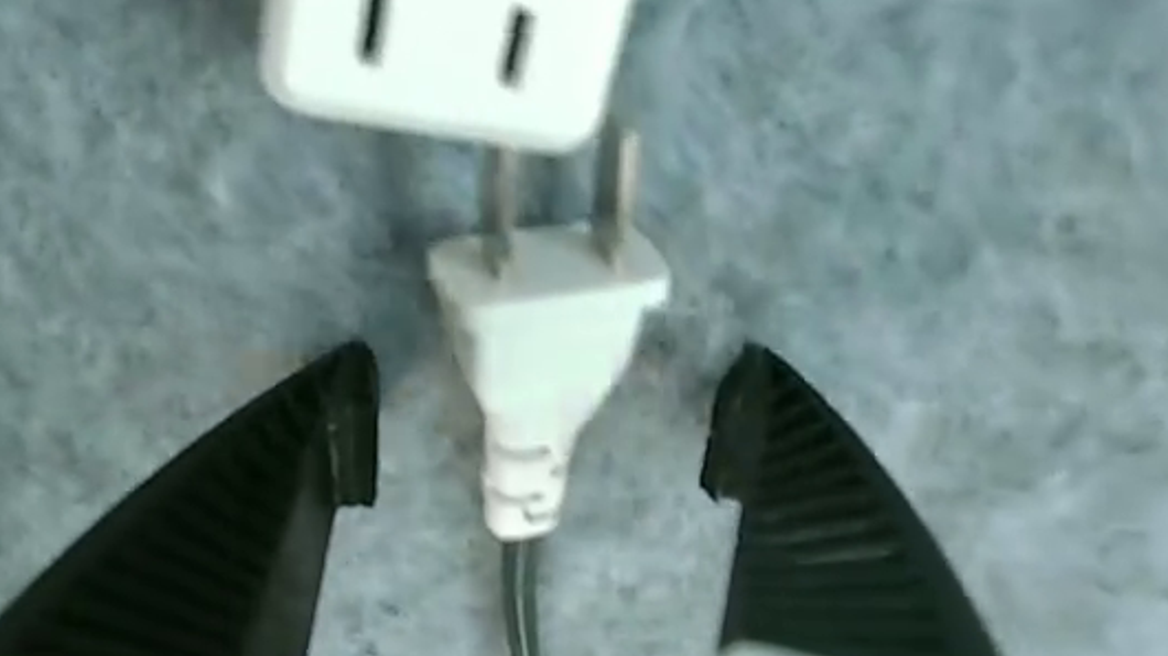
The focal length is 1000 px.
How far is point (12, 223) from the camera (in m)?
0.122
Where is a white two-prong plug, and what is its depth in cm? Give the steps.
Location: (543, 302)
Endpoints: (458, 358), (642, 316)
Span in the image = sqrt((642 - 458)**2 + (358 - 316)**2) = 189 px
Real span ~ 2.3 cm
Distance = focal length * real span / span in the image = 1000 * 2.3 / 189 = 12.2 cm
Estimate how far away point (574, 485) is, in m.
0.147
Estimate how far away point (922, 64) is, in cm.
12.7
